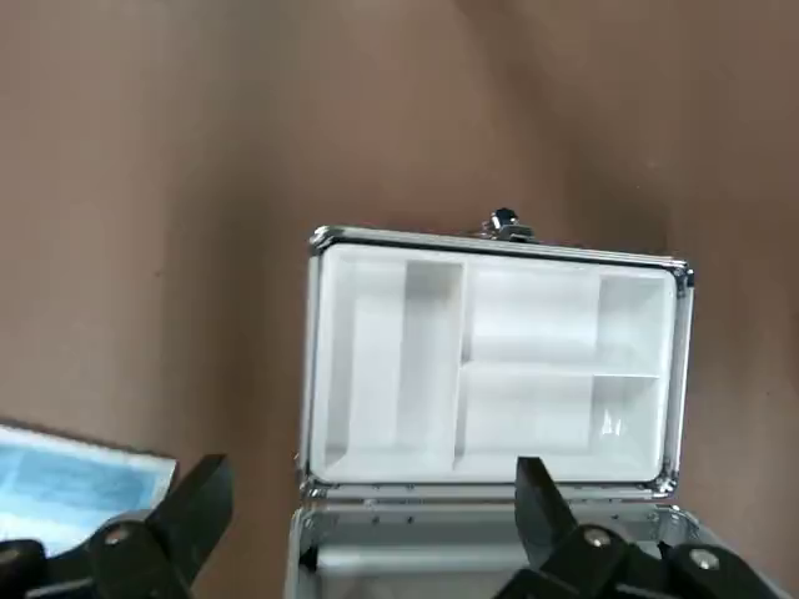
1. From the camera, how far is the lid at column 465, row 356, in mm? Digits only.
336
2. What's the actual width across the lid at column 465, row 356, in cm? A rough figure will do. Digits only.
16
